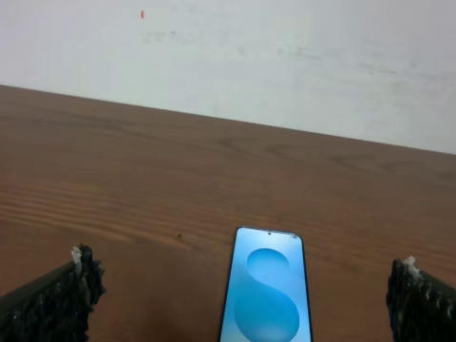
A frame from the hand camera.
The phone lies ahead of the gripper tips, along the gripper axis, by 4.5 inches.
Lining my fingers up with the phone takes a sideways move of 0.7 inches right.
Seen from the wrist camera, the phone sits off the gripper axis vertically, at 5.9 inches down.
